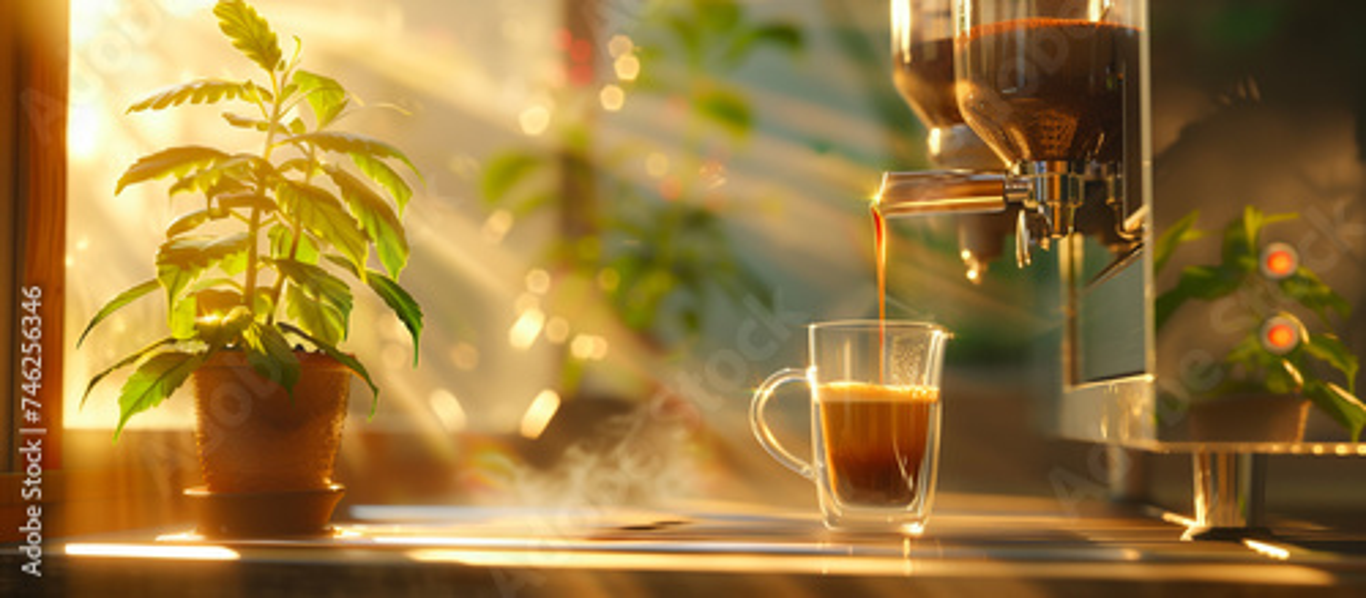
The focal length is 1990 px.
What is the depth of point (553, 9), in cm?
124.5
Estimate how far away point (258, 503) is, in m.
0.897
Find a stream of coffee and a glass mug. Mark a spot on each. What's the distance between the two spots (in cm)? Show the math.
Stream of coffee: pixel (881, 290), depth: about 96.0 cm
Glass mug: pixel (867, 421), depth: about 91.1 cm
Gap across the image: about 6.1 cm
Depth gap = 96.0 - 91.1 = 4.9 cm
Total distance = sqrt(gap across the image^2 + depth gap^2) = sqrt(6.1^2 + 4.9^2) = 7.8 cm
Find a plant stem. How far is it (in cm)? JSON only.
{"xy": [255, 211], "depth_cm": 94.4}
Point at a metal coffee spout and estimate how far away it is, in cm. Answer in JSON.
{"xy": [946, 192], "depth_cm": 89.7}
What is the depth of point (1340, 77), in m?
0.803
